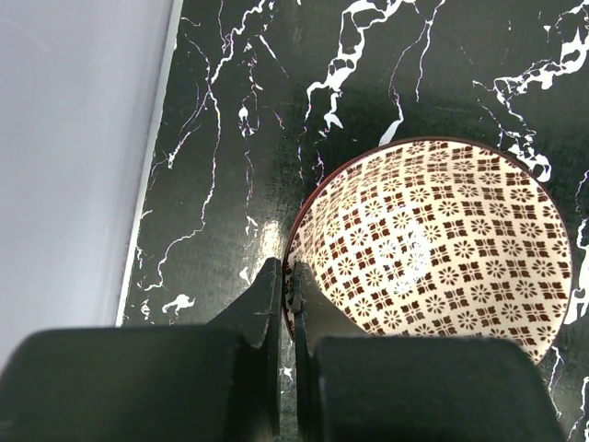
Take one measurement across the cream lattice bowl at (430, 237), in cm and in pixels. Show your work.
Physical span ≈ 12.0 cm
Edge pixels: (298, 217), (569, 264)
Span in the image = √((569 − 298)² + (264 − 217)²) = 275 px
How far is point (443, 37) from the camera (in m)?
0.221
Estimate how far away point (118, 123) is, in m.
0.227
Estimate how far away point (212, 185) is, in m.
0.235
